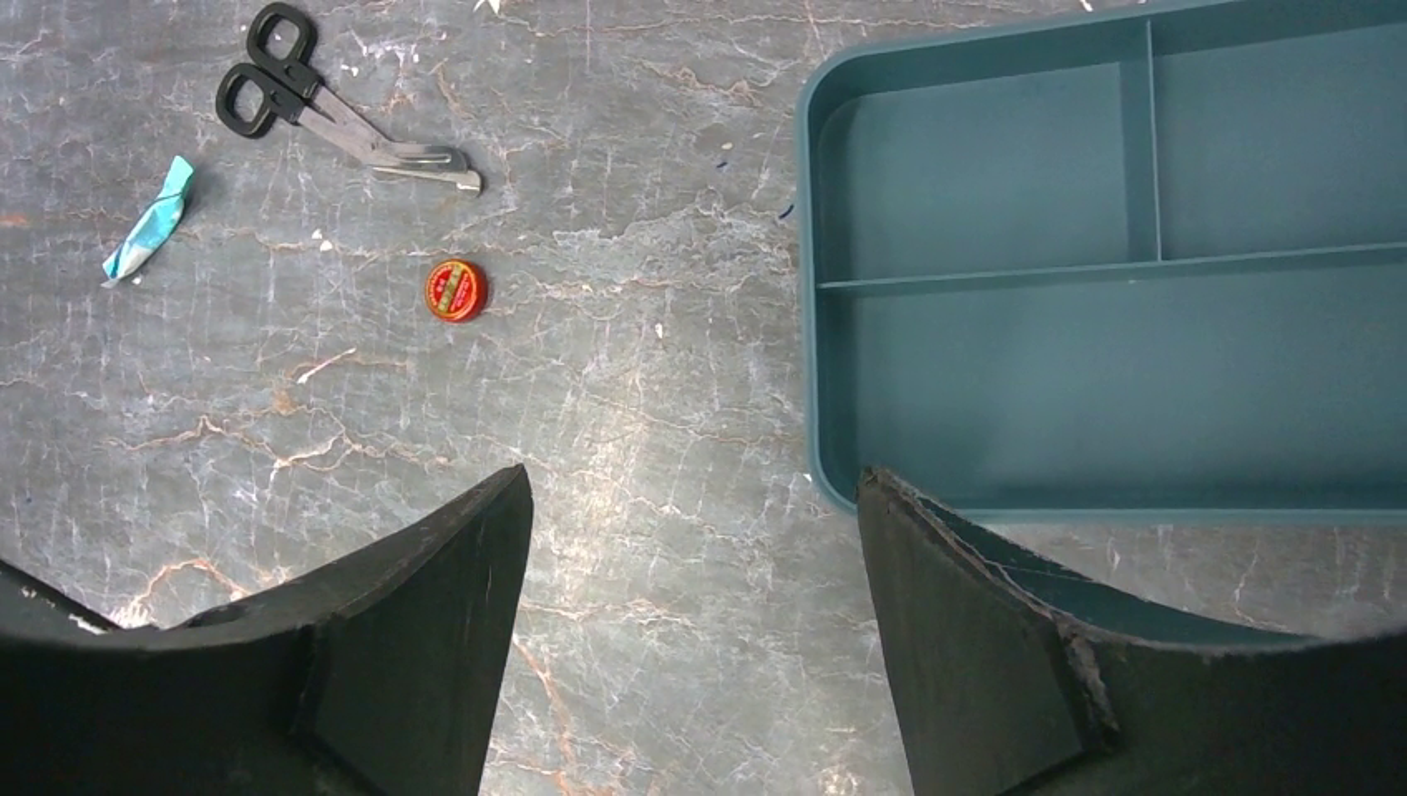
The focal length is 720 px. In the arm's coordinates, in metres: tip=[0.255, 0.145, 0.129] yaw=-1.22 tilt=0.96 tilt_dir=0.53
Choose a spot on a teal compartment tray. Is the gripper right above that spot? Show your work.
Teal compartment tray: at (1100, 198)
Going straight down, the gripper lands at: (775, 461)
Error right in the picture ≈ 0.111 m
Error up in the picture ≈ 0.089 m
Picture right, in the arm's axes = (cos(yaw), sin(yaw)) = (cos(-1.22), sin(-1.22)) = (0.344, -0.939)
Picture up, in the arm's axes = (-sin(yaw), cos(yaw)) = (0.939, 0.344)
Move = error right × picture right + error up × picture up = 0.111 × (0.344, -0.939) + 0.089 × (0.939, 0.344) = (0.122, -0.074) m
Goal = tip + move = (0.255, 0.145) + (0.122, -0.074) = (0.377, 0.071) m
Length of the move = √(0.122² + (-0.074)²) = 0.143 m
Lined up (within 0.02 m)? 0.143 ≥ 0.02, so no
